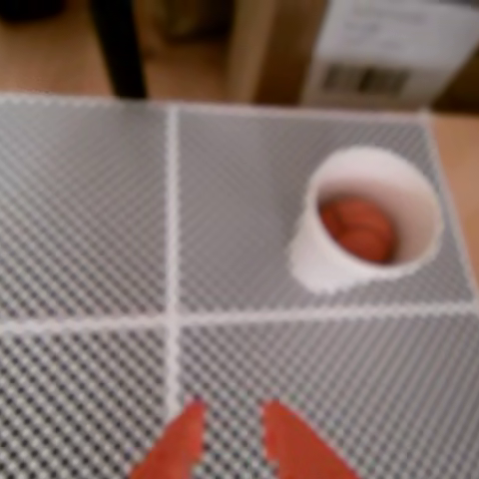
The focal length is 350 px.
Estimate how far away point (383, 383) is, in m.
0.282
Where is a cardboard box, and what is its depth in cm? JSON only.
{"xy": [398, 44], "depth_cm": 43.1}
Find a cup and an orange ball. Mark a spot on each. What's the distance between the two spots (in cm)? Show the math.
Cup: pixel (327, 260), depth: about 22.5 cm
Orange ball: pixel (358, 230), depth: about 25.1 cm
Offset across the image: about 3.5 cm
Depth offset = 25.1 - 22.5 = 2.6 cm
Total distance = sqrt(offset across the image^2 + depth offset^2) = sqrt(3.5^2 + 2.6^2) = 4.4 cm
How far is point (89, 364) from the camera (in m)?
0.247
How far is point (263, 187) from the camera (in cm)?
31.4
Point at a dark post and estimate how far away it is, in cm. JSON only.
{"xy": [118, 44], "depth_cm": 27.9}
